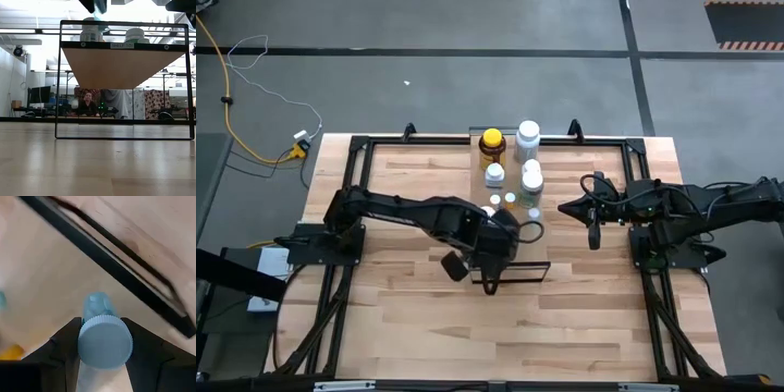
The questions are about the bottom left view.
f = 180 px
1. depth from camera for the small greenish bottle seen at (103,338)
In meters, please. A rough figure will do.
I'd say 0.08 m.
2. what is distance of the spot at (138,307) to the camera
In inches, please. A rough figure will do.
I'd say 7 in.
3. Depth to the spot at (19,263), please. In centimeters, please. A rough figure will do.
It's about 19 cm away.
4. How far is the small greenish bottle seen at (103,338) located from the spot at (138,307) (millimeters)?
Just about 95 mm.
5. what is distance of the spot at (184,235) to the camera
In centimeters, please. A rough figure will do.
27 cm from the camera.
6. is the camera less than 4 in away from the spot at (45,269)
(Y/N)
N
